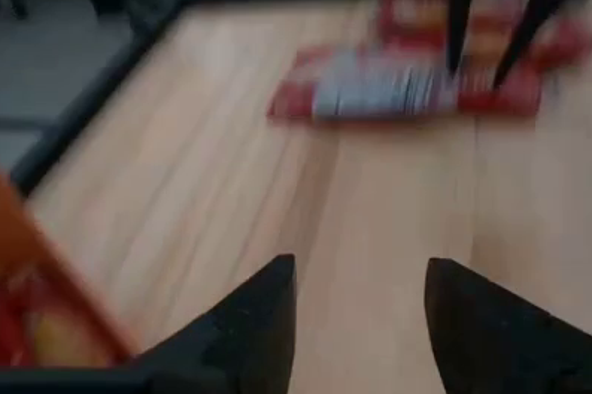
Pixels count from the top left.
| fingertip plane to the red packet at pixel 358,82 | 363 mm |
| fingertip-to-popcorn bag at pixel 0,312 distance | 297 mm |
| the red packet at pixel 358,82 vertical alignment error from the gripper axis, hand camera | 2 mm up |
